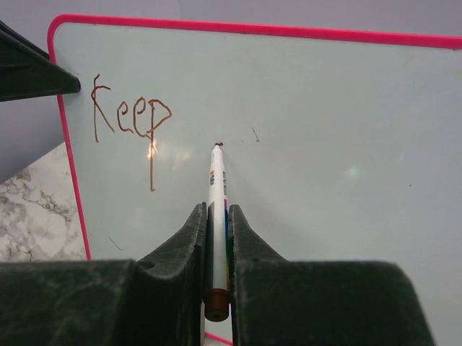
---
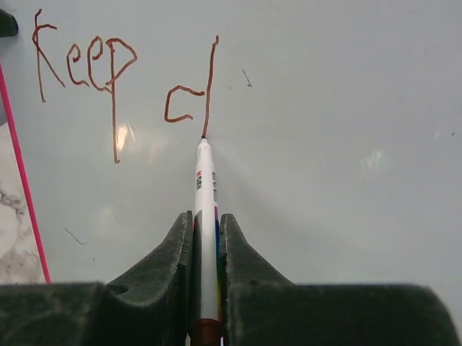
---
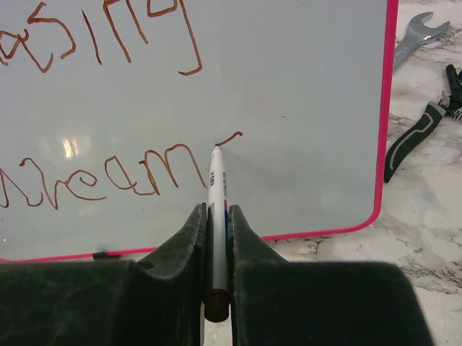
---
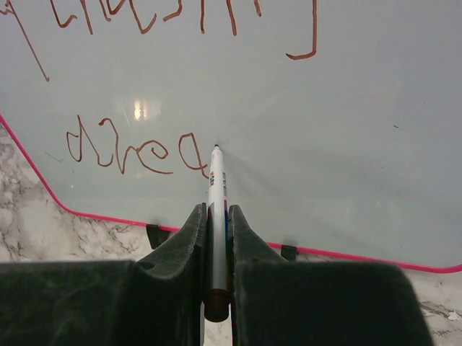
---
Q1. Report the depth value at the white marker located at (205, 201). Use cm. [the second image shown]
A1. 15.1 centimetres, roughly.

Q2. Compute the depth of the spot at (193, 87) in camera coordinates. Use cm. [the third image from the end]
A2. Roughly 20.1 centimetres from the viewpoint.

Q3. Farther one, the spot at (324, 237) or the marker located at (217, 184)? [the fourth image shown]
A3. I'd go with the spot at (324, 237).

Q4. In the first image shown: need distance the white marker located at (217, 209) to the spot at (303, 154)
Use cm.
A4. roughly 8.5 centimetres

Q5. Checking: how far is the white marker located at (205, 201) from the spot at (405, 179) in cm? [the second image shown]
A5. About 11.2 centimetres apart.

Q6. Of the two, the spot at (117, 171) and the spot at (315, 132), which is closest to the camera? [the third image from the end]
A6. The spot at (315, 132) is closest.

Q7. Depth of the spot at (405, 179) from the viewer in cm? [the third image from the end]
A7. About 18.9 centimetres from the camera.

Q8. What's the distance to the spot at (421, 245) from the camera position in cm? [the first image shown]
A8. About 20.0 centimetres from the camera.

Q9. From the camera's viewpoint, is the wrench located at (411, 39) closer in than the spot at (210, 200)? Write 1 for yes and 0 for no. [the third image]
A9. 0

